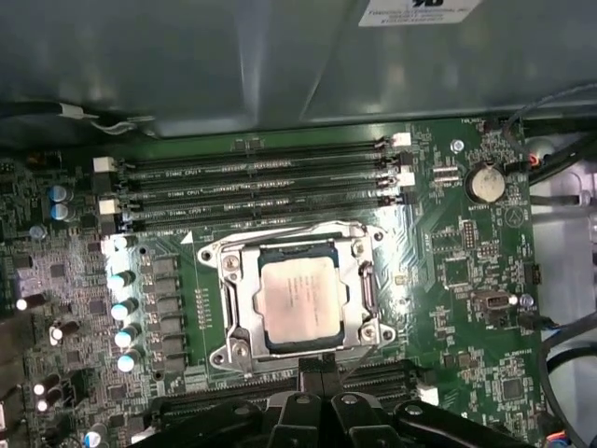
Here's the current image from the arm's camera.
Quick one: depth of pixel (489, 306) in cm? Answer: about 20.2 cm
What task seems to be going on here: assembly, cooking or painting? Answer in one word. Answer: Assembly
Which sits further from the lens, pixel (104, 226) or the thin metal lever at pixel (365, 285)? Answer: the thin metal lever at pixel (365, 285)
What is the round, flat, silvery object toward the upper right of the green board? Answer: A coin cell battery
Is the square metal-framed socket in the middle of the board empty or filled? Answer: Filled
